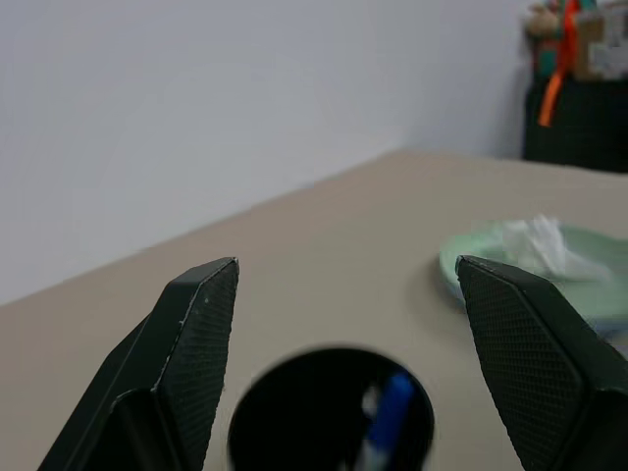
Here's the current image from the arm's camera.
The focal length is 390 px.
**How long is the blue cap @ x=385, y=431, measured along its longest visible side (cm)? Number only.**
4.1

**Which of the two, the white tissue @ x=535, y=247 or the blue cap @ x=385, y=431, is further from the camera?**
white tissue

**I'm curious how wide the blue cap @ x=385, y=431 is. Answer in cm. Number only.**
1.4

